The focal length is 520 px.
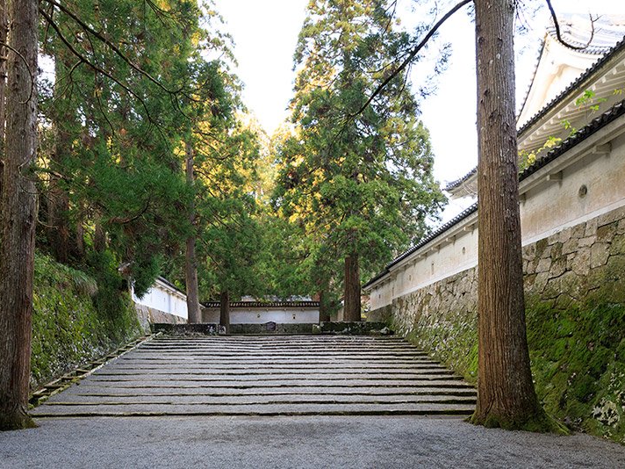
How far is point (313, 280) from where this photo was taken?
56.4 ft

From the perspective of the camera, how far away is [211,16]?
1786cm

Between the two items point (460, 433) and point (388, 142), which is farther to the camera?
point (388, 142)

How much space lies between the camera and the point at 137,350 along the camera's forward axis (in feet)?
38.7

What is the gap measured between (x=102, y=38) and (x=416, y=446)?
21.8 ft

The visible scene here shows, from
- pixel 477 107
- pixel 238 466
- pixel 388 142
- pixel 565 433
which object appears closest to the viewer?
pixel 238 466

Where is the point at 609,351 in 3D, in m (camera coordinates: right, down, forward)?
(3.08, 1.22, 5.40)

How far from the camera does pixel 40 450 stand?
4677mm

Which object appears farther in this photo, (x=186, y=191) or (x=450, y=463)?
(x=186, y=191)

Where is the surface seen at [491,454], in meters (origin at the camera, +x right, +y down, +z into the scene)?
(1.51, 1.86, 4.40)

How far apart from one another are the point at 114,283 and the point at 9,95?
643cm

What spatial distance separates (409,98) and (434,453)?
6618 millimetres

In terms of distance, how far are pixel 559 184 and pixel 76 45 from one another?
8.30 meters

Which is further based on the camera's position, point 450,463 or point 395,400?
point 395,400

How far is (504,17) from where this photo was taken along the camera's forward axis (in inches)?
244

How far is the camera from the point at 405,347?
12.2 m

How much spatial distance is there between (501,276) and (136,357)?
8.10 metres

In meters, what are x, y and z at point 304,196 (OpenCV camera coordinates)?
(-0.25, -1.14, 15.44)

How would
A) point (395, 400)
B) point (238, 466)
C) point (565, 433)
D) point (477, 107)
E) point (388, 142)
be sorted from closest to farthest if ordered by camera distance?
point (238, 466) → point (565, 433) → point (477, 107) → point (395, 400) → point (388, 142)

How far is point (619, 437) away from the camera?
4793 millimetres

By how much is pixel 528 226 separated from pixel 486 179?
2.64m

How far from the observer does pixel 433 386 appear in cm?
854

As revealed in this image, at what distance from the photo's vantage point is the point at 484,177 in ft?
19.8
